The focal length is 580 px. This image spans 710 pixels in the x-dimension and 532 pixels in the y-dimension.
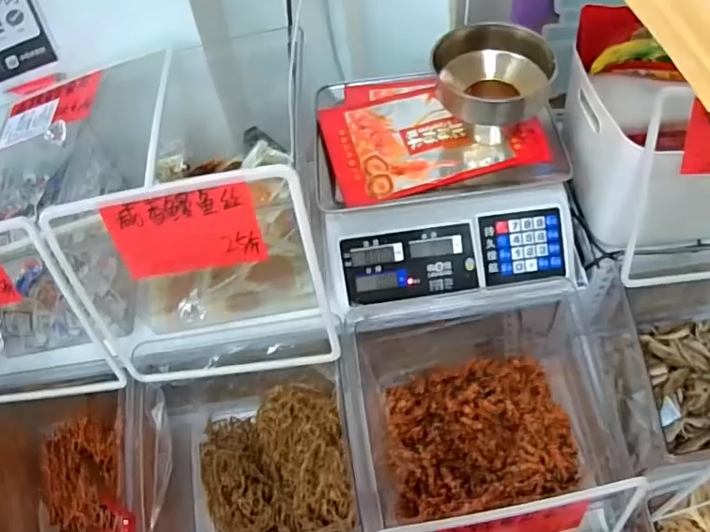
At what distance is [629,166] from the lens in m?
0.61

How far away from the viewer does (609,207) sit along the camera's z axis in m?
0.70

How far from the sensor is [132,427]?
27.54 inches

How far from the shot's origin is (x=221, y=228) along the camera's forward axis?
0.56m

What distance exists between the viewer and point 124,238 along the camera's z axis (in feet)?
1.84

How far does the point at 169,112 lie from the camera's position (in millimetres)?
839

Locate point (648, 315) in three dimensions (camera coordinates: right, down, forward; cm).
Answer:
(49.7, 8.4, 89.8)

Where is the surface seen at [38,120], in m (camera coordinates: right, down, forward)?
(-0.448, -0.197, 0.697)

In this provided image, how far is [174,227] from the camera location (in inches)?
21.92

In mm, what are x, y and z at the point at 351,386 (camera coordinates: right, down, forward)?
(-7, 145, 699)

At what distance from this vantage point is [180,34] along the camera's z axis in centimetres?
73.2

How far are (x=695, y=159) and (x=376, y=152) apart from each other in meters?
0.41

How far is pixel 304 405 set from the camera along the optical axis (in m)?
0.84
